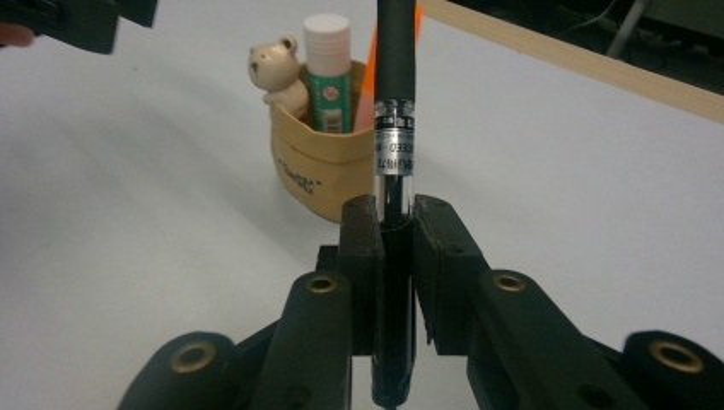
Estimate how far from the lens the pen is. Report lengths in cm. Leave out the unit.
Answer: 8.3
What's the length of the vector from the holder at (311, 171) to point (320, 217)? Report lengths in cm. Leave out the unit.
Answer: 4.6
